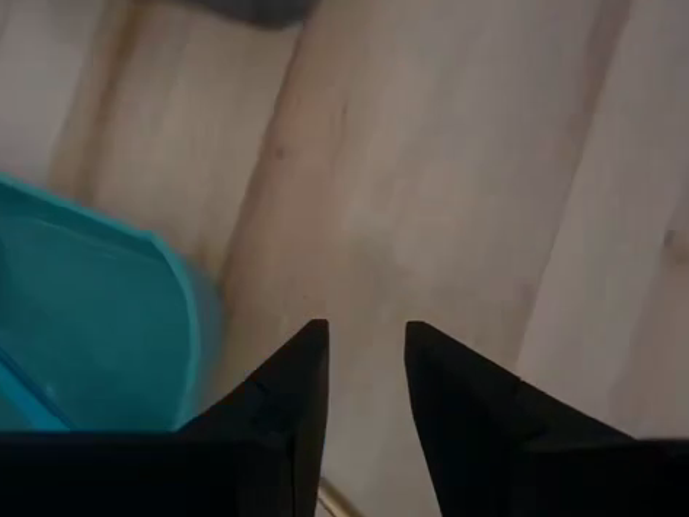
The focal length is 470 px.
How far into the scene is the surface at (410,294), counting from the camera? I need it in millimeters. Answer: 209 mm.
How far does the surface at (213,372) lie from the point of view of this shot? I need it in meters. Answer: 0.206 m.
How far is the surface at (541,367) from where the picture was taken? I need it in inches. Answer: 8.2 in.
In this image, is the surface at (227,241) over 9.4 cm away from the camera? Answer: Yes.
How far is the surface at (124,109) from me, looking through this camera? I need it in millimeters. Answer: 211 mm.
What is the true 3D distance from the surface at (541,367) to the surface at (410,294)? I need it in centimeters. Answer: 6.6 cm.
